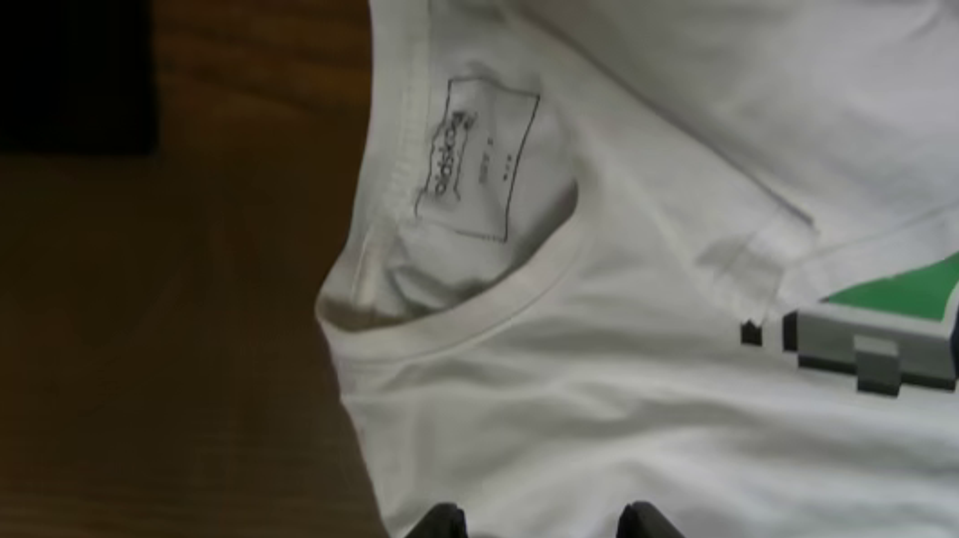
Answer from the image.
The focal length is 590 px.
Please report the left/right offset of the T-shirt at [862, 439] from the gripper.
14 cm right to line up with the T-shirt at [862, 439].
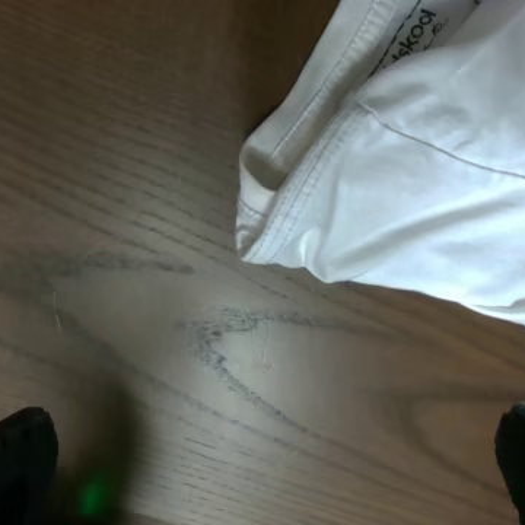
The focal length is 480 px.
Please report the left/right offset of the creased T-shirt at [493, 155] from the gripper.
9 cm right to line up with the creased T-shirt at [493, 155].
